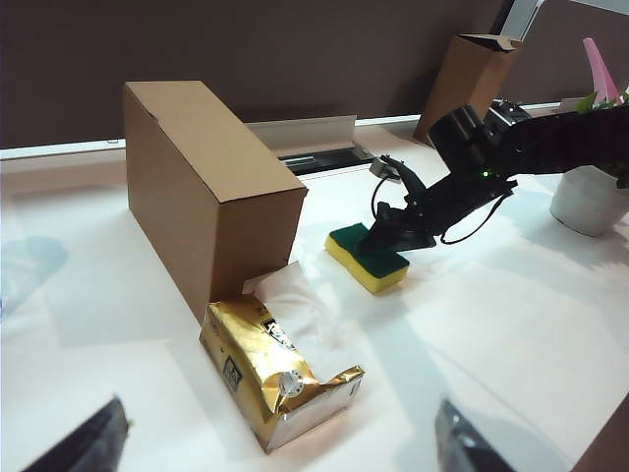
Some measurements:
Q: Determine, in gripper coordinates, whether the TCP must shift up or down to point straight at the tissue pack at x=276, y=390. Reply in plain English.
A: In the gripper's own frame, pointing straight at the tissue pack at x=276, y=390 requires the gripper to move down.
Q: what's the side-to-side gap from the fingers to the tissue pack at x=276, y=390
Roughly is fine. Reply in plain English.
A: In the left-right direction, the tissue pack at x=276, y=390 is displaced from the claw by 3 cm to the left.
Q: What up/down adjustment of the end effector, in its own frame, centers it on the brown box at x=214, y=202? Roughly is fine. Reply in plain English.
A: The TCP, moving up or down in the gripper's own frame to center on the brown box at x=214, y=202, needs to go 8 cm down.
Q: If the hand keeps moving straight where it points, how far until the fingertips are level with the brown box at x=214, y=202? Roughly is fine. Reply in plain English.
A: The axial distance from the jaws to the brown box at x=214, y=202 is 28 cm.
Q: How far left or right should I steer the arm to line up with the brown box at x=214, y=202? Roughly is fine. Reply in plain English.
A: The horizontal offset in the image from the tool tip to the brown box at x=214, y=202 is 8 cm to the left.
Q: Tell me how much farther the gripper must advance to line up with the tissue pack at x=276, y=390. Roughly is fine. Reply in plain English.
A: The approach depth from the fingertips to the tissue pack at x=276, y=390 is about 20 cm.
